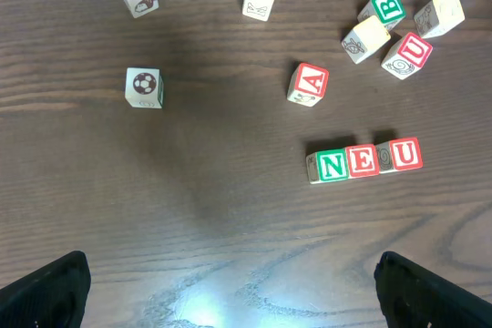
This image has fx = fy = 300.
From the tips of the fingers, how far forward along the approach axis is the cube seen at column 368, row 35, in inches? 10.0 in from the fingertips.
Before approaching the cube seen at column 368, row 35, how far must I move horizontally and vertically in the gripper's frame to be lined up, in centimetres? The in-plane displacement from the gripper axis to the cube seen at column 368, row 35 amounts to 14.1 cm to the right and 5.8 cm up.
